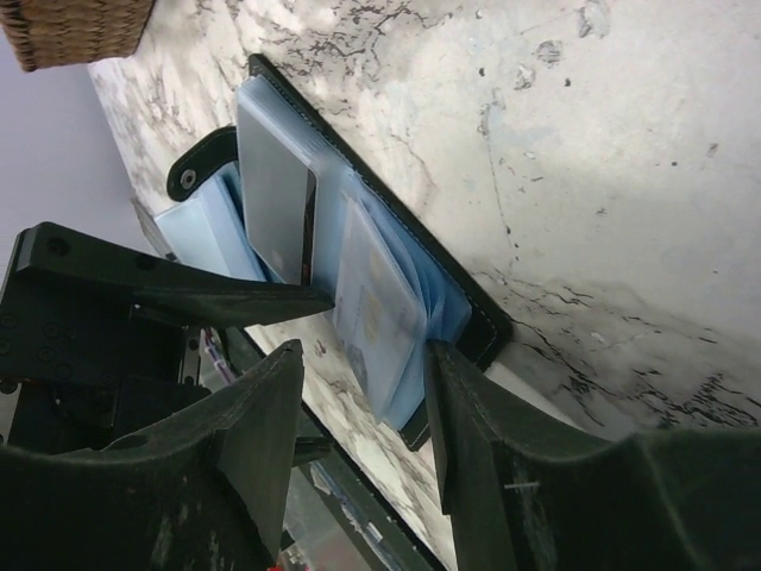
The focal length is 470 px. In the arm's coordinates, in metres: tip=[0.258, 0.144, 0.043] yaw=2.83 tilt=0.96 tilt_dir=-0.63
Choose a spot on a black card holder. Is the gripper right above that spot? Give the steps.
Black card holder: at (488, 332)
Where the gripper would land: (411, 326)
Error right in the image ≈ 0.023 m
Error up in the image ≈ 0.009 m
Image right, in the arm's axes = (cos(yaw), sin(yaw)) = (cos(2.83), sin(2.83)) = (-0.952, 0.307)
Image up, in the arm's axes = (-sin(yaw), cos(yaw)) = (-0.307, -0.952)
Move = error right · image right + error up · image up = 0.023 · (-0.952, 0.307) + 0.009 · (-0.307, -0.952) = (-0.025, -0.002) m
Goal = tip + move = (0.258, 0.144) + (-0.025, -0.002) = (0.233, 0.142) m
Length of the move = √((-0.025)² + (-0.002)²) = 0.025 m
Lined up (within 0.02 m)? 0.025 ≥ 0.02, so no
